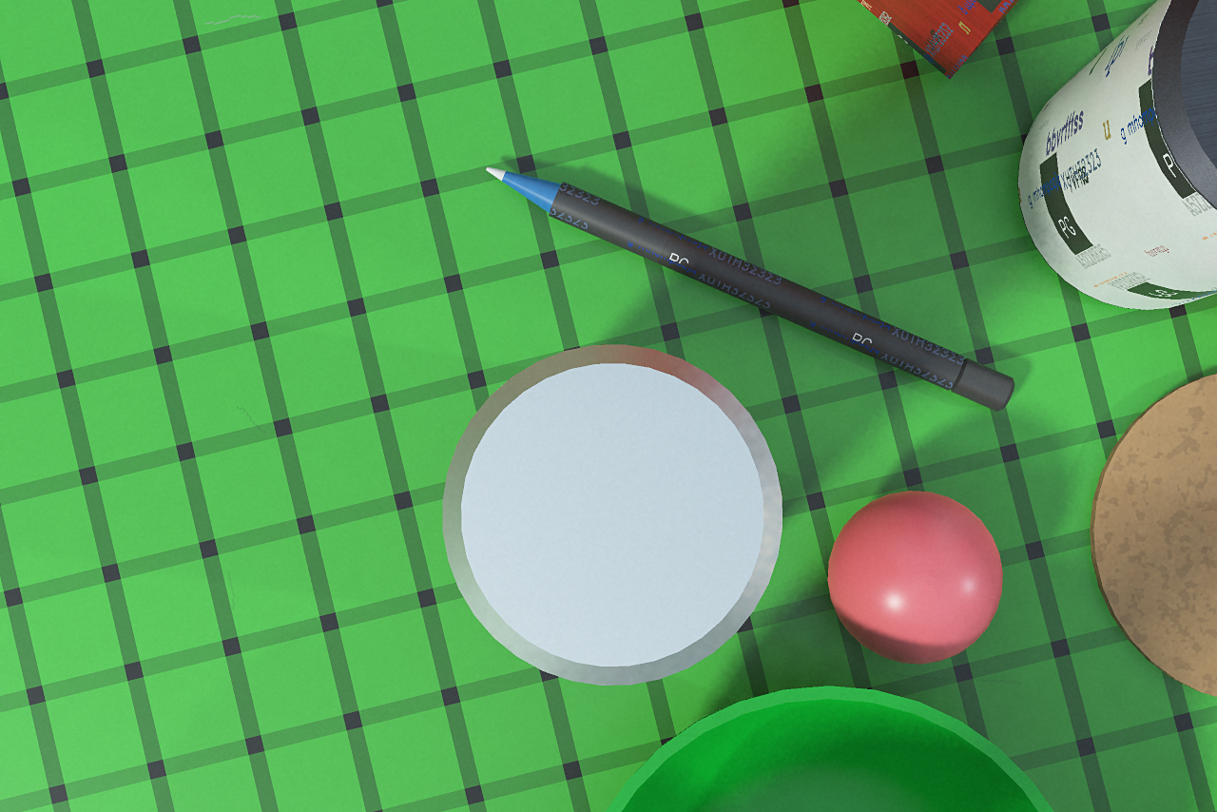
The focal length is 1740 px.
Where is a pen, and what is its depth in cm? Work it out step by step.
Location: (765, 290)
Opposite edges: (486, 168), (1010, 397)
Apparent span = √((1010 - 486)² + (397 - 168)²) = 572 px
Real span ≈ 14.8 cm
Distance = focal length · real span / apparent span = 1740 · 14.8 / 572 = 45.0 cm
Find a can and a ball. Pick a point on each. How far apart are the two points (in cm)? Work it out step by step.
Can: pixel (612, 514), depth ≈ 33.3 cm
Ball: pixel (915, 577), depth ≈ 41.1 cm
Difference across the image ≈ 7.4 cm
Depth difference = 41.1 - 33.3 = 7.8 cm
Total distance = √(difference across the image² + depth difference²) = √(7.4² + 7.8²) = 10.8 cm
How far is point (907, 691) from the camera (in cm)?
45.2
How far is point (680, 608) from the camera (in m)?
0.332
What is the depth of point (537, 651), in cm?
33.2
